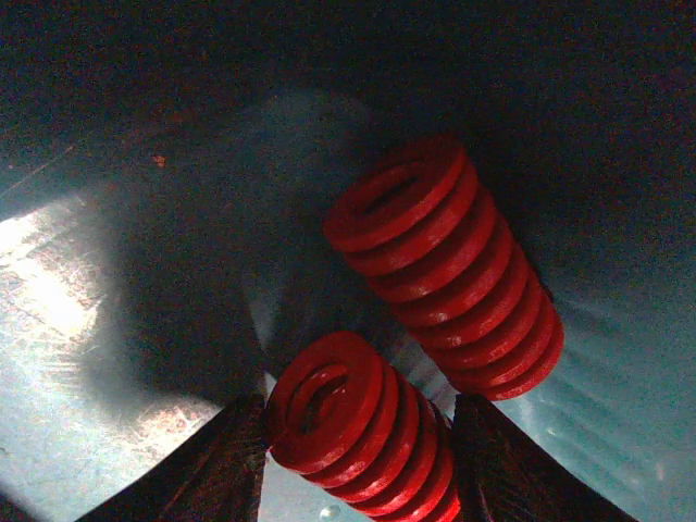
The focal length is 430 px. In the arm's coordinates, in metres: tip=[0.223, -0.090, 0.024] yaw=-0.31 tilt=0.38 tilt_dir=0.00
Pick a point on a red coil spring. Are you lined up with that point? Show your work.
Red coil spring: at (359, 424)
Spot straight below the gripper: (358, 415)
Offset right in the image: about -0.006 m
Offset up in the image: about 0.011 m (measured in the arm's xy plane; from this camera angle, the point appears below the landing spot)
Image right, in the arm's axes = (cos(yaw), sin(yaw)) = (cos(-0.31), sin(-0.31)) = (0.952, -0.305)
Image up, in the arm's axes = (-sin(yaw), cos(yaw)) = (0.305, 0.952)
Move = offset right * image right + offset up * image up = -0.006 * (0.952, -0.305) + 0.011 * (0.305, 0.952) = (-0.002, 0.012) m
Goal = tip + move = (0.223, -0.090) + (-0.002, 0.012) = (0.221, -0.078) m
Length of the move = sqrt((-0.002)^2 + 0.012^2) = 0.012 m
Lined up (within 0.02 m)? 0.012 < 0.02, so yes
